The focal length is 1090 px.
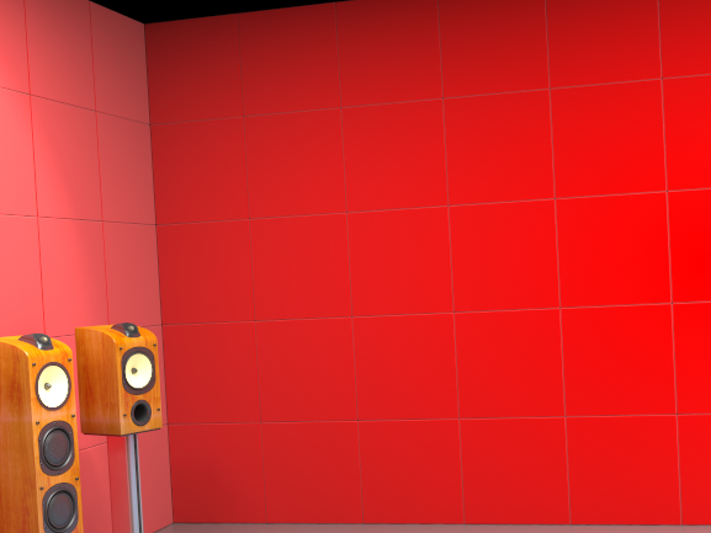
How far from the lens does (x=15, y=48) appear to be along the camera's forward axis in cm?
453

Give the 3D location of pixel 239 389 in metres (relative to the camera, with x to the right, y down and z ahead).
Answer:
(-0.57, 0.61, 5.42)

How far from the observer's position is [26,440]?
3.63m

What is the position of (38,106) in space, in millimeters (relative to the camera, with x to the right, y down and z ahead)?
(-1304, -660, 4663)

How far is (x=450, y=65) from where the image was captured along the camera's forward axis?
5.09 m

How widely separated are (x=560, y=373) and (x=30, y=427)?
2.38 meters

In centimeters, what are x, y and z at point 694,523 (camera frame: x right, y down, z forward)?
(151, 115, 475)

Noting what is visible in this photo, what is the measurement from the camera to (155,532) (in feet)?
17.6

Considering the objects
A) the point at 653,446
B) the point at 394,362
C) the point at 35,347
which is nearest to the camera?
the point at 35,347

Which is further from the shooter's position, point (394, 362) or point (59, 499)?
point (394, 362)

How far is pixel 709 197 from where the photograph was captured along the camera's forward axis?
4.73 metres

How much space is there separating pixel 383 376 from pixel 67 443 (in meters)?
1.83

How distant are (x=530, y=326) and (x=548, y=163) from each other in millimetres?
753

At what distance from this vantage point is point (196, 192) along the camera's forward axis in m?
5.49

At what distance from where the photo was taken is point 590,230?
4.89m

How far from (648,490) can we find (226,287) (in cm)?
224

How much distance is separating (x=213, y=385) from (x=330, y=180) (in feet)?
3.86

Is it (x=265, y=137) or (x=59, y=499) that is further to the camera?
(x=265, y=137)

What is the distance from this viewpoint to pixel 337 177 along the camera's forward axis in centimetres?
526

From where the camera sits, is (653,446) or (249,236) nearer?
(653,446)

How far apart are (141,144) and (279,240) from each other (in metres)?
0.83

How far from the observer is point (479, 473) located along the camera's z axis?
16.6 feet

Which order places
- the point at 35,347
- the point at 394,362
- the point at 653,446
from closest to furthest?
the point at 35,347 < the point at 653,446 < the point at 394,362
